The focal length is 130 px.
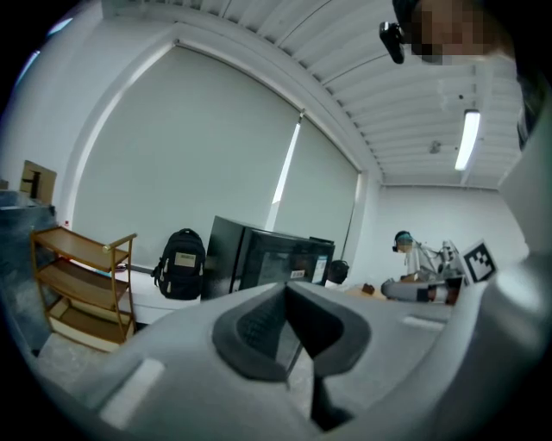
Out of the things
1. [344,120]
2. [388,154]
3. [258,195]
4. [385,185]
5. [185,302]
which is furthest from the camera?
[385,185]

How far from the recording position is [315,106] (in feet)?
4.68

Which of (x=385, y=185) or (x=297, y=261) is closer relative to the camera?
(x=297, y=261)

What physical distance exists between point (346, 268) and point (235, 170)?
2231 mm

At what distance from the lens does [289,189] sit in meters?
1.46

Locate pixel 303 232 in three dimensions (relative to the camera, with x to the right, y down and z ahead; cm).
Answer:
(29.7, 15.8, 165.2)

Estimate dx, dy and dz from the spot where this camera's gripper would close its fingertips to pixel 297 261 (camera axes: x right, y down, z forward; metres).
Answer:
(0.044, 0.073, 0.274)

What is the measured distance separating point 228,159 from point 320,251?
106.5 centimetres

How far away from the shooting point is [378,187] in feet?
9.44

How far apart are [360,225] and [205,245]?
2631 millimetres

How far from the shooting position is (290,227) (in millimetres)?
1516

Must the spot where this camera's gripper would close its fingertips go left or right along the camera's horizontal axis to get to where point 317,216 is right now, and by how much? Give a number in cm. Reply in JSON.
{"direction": "right", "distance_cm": 52.5}

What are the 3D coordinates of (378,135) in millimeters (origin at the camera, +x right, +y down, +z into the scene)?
(1743, -1503, 1744)

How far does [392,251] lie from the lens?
2497mm

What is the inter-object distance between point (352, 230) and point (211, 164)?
2.61 meters

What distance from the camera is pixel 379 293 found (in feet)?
4.92

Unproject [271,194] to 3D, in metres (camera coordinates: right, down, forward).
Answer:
(-0.091, -0.268, 1.332)

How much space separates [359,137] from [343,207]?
4.398 feet

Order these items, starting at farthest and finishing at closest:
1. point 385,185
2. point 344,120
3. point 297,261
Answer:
point 385,185 > point 344,120 > point 297,261

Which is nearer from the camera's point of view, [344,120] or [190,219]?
[190,219]

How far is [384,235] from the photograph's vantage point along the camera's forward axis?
270.9 centimetres

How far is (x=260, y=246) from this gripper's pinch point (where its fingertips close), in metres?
0.19

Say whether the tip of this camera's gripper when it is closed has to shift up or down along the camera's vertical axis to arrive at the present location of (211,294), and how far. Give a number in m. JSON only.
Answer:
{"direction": "down", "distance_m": 0.225}

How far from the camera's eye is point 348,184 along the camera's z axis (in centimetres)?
228.5

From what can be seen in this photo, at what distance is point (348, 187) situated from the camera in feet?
7.60

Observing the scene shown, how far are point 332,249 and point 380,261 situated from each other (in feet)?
10.46

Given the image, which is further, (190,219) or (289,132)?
(289,132)
